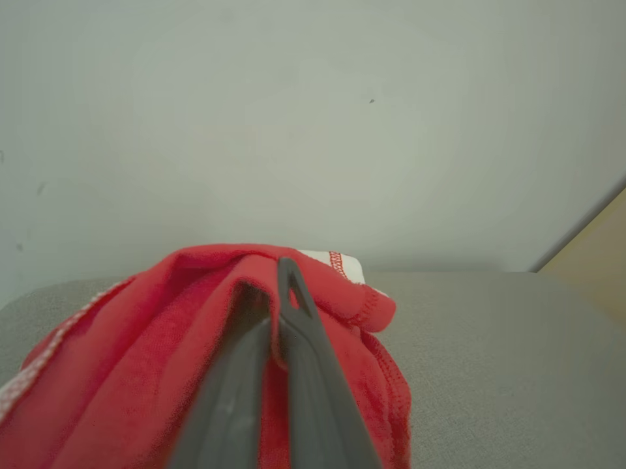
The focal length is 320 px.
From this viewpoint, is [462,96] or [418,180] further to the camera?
[418,180]

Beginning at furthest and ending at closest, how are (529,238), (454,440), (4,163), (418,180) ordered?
(529,238) > (418,180) > (4,163) > (454,440)

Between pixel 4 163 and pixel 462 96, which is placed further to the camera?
pixel 462 96

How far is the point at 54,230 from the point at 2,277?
0.368 feet

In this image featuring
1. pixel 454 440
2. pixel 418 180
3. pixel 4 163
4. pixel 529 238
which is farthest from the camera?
pixel 529 238

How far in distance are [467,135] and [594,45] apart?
18.6 cm

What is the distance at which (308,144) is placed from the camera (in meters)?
0.402

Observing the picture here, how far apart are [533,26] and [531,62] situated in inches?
1.75

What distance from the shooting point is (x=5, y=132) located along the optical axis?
11.30 inches

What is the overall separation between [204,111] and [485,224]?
53.1 centimetres

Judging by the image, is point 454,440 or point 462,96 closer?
point 454,440

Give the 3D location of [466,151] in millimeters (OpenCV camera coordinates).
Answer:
(223, -121, 488)

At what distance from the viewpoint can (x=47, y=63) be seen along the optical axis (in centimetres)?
26.8

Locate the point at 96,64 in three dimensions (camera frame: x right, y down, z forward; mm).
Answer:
(-198, -156, 282)

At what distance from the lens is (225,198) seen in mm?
413

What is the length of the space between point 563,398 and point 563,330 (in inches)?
5.84

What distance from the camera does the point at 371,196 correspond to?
48.8 cm

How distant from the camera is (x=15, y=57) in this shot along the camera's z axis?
258mm

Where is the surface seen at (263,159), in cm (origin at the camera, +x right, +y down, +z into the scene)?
(-6.1, -9.2, 39.6)

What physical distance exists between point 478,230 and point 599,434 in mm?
384

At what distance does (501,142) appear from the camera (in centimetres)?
49.8

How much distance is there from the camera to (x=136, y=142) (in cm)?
33.5

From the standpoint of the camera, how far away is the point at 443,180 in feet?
1.682
